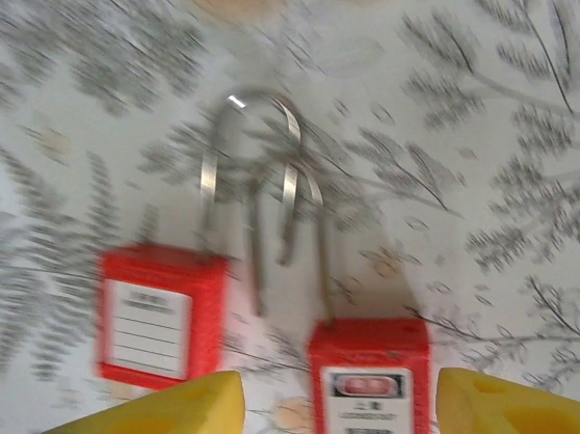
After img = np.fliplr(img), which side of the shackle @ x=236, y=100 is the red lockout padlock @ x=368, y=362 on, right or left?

left

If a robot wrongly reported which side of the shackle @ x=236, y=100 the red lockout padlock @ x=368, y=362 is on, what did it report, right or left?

left

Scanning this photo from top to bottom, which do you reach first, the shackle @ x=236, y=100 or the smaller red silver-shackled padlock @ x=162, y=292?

the shackle

